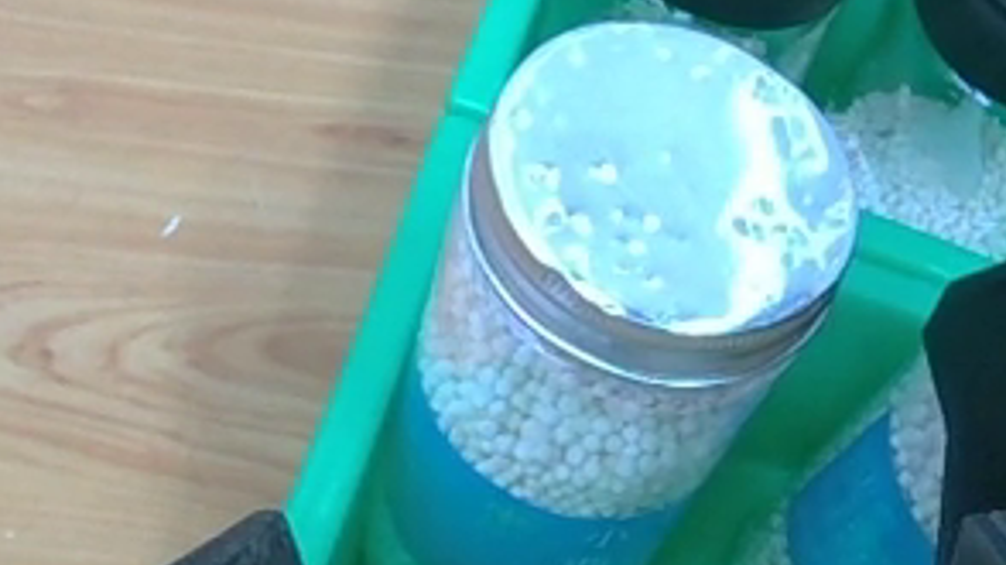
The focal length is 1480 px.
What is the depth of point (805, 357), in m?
0.327
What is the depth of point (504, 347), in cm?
22.0
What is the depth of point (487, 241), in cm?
21.1
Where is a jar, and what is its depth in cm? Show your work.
Position in the image: (651, 234)
Edge pixels: (437, 275), (737, 425)
Apparent span = sqrt((737 - 437)^2 + (425 - 275)^2) = 335 px
Real span ≈ 5.1 cm
Distance = focal length * real span / apparent span = 1480 * 5.1 / 335 = 22.5 cm
